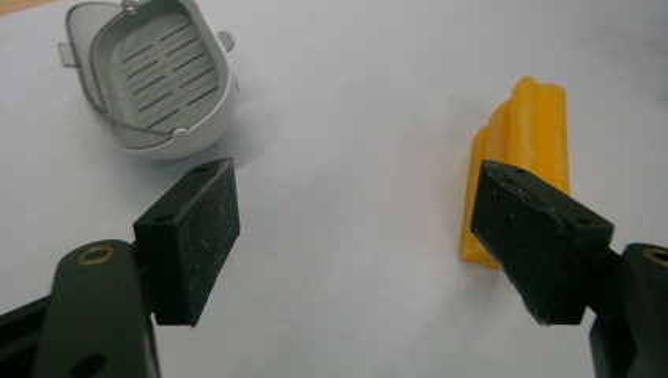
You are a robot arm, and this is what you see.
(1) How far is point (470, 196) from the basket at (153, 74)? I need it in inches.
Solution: 9.3 inches
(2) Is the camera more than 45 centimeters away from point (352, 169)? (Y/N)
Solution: N
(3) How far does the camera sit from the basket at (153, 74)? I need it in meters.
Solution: 0.235 meters
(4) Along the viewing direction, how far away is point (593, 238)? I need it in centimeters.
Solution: 7.0 centimeters
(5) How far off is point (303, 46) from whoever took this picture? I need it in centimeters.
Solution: 30.4 centimeters
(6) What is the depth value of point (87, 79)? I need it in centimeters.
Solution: 22.0 centimeters
